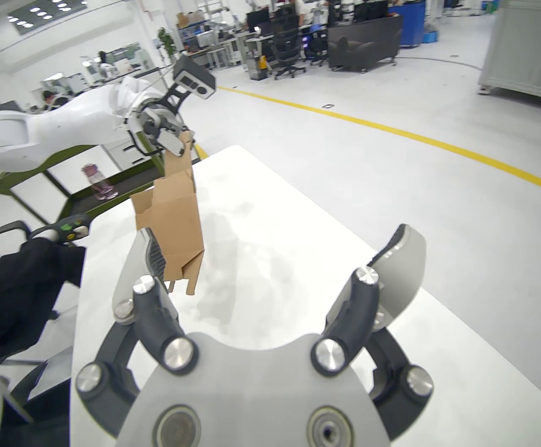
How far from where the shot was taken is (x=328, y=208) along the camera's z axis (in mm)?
1266

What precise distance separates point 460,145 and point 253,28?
3211 mm

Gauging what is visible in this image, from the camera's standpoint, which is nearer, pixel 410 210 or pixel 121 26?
pixel 410 210

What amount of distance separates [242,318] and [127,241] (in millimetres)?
410

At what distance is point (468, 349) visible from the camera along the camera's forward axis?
23.4 centimetres

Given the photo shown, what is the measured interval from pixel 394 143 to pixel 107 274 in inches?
76.24

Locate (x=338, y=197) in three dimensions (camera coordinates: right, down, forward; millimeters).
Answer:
(480, -100, 1313)

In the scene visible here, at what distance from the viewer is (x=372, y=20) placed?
1758 millimetres

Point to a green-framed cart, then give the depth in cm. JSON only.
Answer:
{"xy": [106, 186], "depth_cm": 96.6}

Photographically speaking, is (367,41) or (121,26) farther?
(121,26)

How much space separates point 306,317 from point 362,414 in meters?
0.30

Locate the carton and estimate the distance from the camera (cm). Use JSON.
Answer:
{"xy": [171, 216], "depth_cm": 28.6}

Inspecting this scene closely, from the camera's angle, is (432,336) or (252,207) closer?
(432,336)

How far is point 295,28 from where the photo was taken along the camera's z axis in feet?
7.78

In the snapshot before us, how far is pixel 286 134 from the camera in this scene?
2030mm

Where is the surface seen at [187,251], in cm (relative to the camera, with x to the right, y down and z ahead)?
(-10.6, 5.4, 27.4)

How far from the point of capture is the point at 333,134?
6.063 ft

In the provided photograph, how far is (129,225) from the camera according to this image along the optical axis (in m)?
0.59

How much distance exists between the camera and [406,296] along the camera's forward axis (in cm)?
7.6
